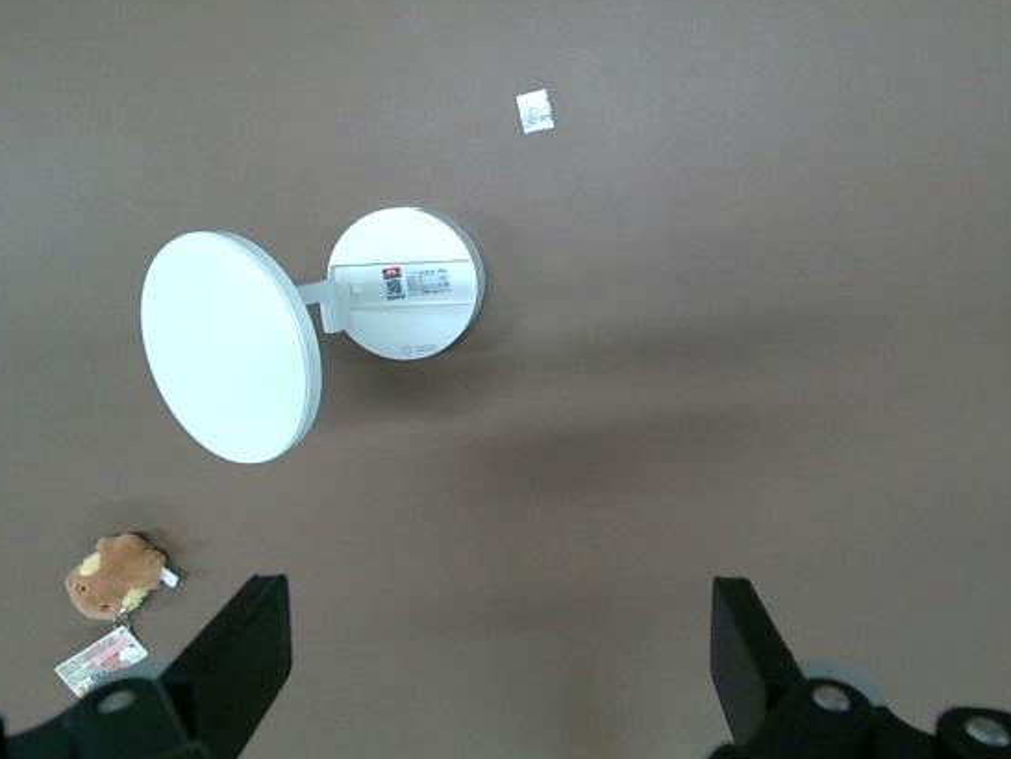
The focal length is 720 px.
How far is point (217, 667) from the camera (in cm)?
11.7
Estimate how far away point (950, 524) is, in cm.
58.2
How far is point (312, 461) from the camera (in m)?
0.615
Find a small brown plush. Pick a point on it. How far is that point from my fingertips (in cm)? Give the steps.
Where the fingertips would meet: pixel (503, 593), depth ≈ 16.4 cm
Small brown plush: pixel (115, 574), depth ≈ 61.6 cm
Ahead = object depth - fingertip depth = 61.6 - 16.4 = 45.2 cm
Right of the fingertips ≈ -36.4 cm
Down from the fingertips ≈ 15.6 cm
Straight-line distance = √(ahead² + right² + down²) = √(45.2² + (-36.4)² + 15.6²) = 60.1 cm
